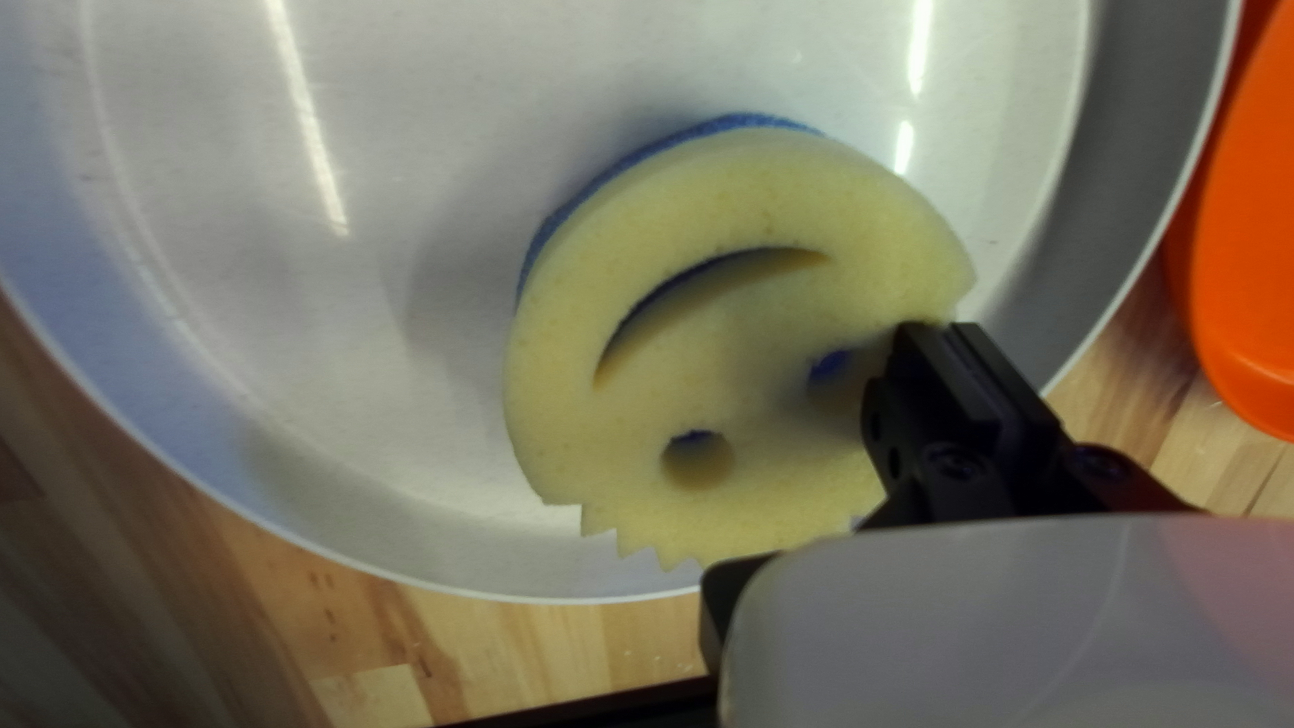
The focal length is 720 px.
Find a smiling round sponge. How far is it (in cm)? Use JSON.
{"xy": [730, 271], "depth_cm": 14.4}
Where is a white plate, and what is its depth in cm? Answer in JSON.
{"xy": [290, 165], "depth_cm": 15.2}
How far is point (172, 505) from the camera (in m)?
0.199
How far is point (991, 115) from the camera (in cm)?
17.3
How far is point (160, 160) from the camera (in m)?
0.146
